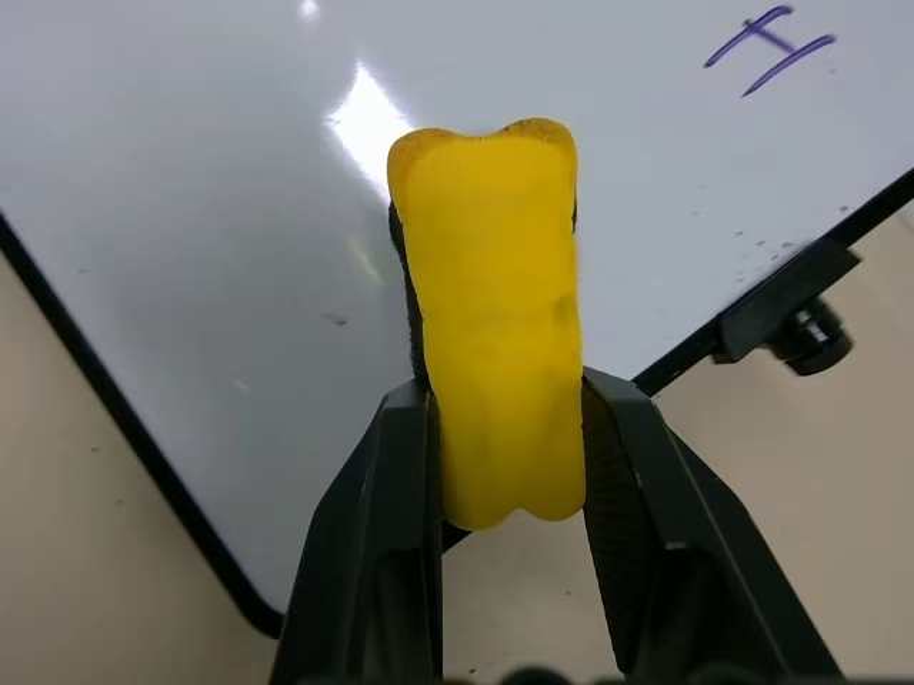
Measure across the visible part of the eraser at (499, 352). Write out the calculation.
Real span ≈ 6.3 cm
Endpoints: (479, 136), (514, 510)
Span in pixels = sqrt((514 - 479)^2 + (510 - 136)^2) = 376 px
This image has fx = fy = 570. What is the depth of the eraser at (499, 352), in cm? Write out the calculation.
Depth = focal length * real span / span in pixels = 570 * 6.3 / 376 = 9.6 cm
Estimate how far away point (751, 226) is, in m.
0.130
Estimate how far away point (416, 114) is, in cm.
13.0
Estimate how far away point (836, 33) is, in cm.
13.8
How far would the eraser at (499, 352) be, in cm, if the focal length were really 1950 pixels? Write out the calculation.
Depth = focal length * real span / span in pixels = 1950 * 6.3 / 376 = 32.7 cm
